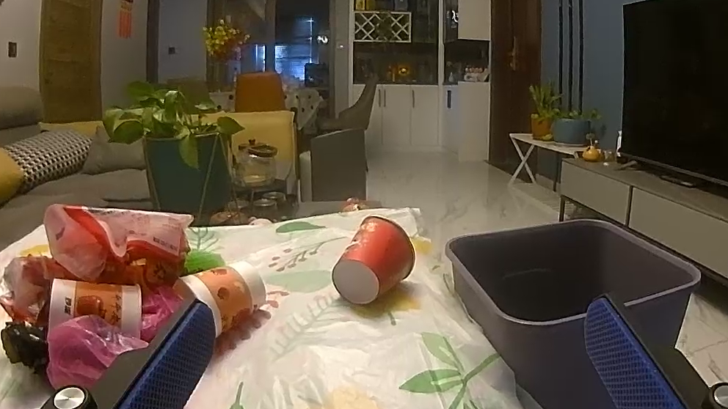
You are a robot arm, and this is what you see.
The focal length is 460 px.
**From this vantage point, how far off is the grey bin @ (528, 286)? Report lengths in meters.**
0.561 m, roughly.

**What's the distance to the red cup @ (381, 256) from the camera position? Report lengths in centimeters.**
I'd say 45.1 cm.

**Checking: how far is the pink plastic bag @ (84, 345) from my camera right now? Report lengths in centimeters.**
Estimated at 25.9 cm.

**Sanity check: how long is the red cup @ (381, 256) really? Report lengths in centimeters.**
Estimated 9.6 cm.

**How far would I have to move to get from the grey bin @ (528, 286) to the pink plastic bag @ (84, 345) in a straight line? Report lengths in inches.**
The distance is about 19.7 in.

